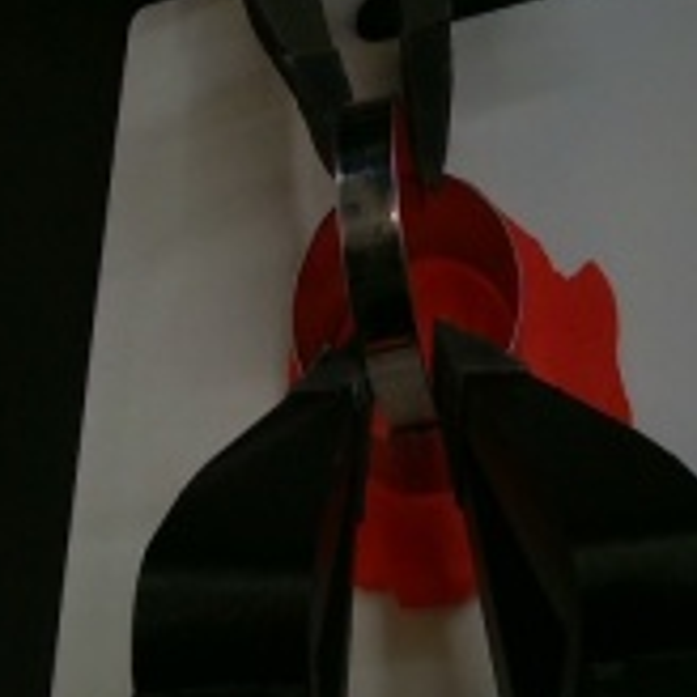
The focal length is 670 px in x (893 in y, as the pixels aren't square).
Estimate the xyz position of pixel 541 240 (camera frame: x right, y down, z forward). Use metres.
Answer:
(0.063, -0.027, 0.214)

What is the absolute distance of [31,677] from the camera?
0.211 m

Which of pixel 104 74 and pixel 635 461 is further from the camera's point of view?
pixel 104 74

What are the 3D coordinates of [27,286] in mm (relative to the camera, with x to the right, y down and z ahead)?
(-128, -19, 266)

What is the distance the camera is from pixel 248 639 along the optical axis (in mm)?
72

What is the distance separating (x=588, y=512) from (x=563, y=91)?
18.2 centimetres

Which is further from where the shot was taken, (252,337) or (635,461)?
(252,337)

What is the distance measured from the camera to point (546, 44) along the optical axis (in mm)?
240

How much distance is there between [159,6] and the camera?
11.99 inches

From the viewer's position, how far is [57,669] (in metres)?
0.209

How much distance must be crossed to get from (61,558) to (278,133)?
137 mm

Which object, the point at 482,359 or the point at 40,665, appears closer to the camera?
the point at 482,359

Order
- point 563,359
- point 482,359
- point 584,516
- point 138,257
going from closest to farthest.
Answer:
point 584,516
point 482,359
point 563,359
point 138,257

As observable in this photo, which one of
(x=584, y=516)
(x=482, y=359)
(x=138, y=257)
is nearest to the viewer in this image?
(x=584, y=516)

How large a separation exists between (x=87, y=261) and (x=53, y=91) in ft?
0.271

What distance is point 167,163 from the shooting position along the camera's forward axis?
0.269 meters

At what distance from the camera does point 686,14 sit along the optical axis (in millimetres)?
229

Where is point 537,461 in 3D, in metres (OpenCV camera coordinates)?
(0.025, 0.011, 0.087)

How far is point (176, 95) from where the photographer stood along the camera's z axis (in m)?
0.281

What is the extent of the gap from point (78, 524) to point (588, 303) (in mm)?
171

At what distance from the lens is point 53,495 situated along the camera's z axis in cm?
23.1

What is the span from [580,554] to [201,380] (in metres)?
0.175

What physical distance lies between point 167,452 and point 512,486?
0.156 metres
